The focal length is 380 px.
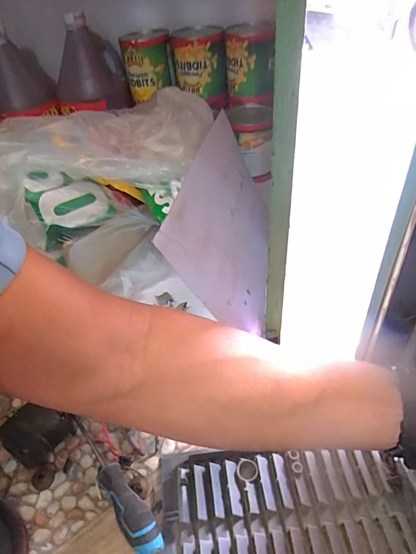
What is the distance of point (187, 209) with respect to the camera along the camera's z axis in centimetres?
38.9

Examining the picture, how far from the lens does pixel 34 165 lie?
0.426 meters

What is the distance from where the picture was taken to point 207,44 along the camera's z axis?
666 mm

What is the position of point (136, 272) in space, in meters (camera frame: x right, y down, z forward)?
(-0.100, -0.006, 0.528)

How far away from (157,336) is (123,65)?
26.26 inches

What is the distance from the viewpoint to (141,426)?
28.3 centimetres

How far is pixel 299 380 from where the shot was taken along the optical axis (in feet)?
0.953

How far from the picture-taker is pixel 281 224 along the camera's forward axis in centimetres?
31.8

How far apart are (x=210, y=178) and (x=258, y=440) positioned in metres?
0.296

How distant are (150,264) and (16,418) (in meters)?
0.260

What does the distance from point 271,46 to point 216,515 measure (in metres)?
0.662

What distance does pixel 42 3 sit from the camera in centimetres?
70.5

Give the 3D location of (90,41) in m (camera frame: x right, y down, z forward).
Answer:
(-0.220, -0.442, 0.708)

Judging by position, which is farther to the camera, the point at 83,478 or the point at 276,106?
the point at 83,478

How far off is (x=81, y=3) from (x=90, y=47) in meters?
0.070

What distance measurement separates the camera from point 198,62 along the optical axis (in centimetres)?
67.8

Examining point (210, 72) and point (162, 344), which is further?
point (210, 72)

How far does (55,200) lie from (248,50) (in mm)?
444

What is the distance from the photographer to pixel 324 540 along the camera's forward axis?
38.6 centimetres

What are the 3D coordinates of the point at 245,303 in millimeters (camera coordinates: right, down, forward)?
(44, 31, 444)

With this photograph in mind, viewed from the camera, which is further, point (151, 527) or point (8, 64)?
point (8, 64)

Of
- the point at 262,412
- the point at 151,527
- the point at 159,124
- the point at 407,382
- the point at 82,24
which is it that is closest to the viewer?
the point at 262,412

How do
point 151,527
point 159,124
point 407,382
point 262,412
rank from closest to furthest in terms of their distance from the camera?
point 262,412 < point 407,382 < point 151,527 < point 159,124
